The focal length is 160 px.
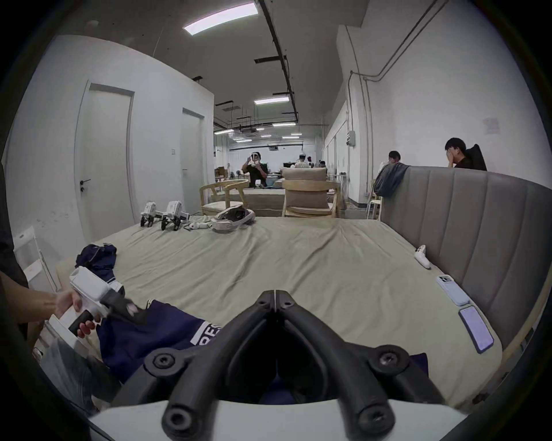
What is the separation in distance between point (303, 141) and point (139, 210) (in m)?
7.557

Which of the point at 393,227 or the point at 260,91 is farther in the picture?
the point at 260,91

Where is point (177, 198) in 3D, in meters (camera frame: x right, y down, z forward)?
(-1.843, -0.422, 2.677)

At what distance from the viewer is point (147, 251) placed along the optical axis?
0.627 metres

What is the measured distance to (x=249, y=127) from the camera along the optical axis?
7445 mm

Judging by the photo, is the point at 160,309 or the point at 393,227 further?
the point at 393,227

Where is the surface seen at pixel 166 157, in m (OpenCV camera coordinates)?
(-1.896, -1.099, 2.267)

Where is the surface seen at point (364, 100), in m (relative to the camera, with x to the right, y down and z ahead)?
(2.040, -2.773, 2.726)

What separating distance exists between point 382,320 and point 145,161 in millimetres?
2955

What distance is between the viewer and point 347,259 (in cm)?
55.6

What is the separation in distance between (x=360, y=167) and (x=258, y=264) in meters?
3.603

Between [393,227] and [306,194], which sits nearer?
[393,227]

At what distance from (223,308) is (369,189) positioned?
384.6 centimetres

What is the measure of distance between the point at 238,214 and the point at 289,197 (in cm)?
69.2

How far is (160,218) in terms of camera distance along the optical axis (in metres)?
1.217

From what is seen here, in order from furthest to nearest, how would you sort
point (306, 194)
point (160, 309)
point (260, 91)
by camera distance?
point (260, 91) → point (306, 194) → point (160, 309)

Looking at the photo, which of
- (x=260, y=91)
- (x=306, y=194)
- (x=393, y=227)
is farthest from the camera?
(x=260, y=91)

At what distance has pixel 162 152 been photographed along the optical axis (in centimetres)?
214.8

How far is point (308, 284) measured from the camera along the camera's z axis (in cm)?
43.9

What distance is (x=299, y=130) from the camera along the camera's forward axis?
7337 mm

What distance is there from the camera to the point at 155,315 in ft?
0.955

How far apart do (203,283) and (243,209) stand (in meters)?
0.650

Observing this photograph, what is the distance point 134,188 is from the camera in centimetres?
172.4
